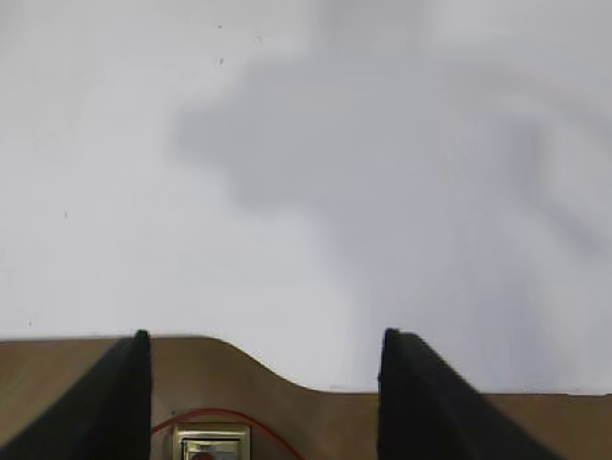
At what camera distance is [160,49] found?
0.330 meters

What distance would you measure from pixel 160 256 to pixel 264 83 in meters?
0.096

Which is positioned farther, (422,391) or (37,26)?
(37,26)

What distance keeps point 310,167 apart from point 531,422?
85.2 cm

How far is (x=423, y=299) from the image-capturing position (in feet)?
0.930

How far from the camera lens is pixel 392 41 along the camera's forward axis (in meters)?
0.312

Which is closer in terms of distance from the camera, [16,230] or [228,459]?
[16,230]

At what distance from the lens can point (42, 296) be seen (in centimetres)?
30.9

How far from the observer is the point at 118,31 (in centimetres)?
33.5

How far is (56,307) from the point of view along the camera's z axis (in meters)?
0.307

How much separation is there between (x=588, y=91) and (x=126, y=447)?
261 mm

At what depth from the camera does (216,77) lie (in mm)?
322

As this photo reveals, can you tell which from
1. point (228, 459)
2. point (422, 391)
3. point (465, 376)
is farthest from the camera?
point (228, 459)

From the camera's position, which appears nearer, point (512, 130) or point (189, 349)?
point (512, 130)

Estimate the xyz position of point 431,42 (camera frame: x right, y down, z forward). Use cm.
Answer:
(5.7, -8.6, 30.9)

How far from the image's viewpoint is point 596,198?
0.929ft

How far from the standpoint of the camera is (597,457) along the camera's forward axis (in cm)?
99.9

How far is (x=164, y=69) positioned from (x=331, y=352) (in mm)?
161

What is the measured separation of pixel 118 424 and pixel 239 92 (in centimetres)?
24.2

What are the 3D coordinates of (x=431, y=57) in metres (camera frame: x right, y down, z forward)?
(0.057, -0.078, 0.308)

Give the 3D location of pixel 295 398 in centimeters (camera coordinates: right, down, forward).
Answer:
(-1.8, 27.0, 106.1)

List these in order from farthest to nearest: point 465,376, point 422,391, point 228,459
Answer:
point 228,459
point 465,376
point 422,391

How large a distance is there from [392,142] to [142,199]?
0.120 meters
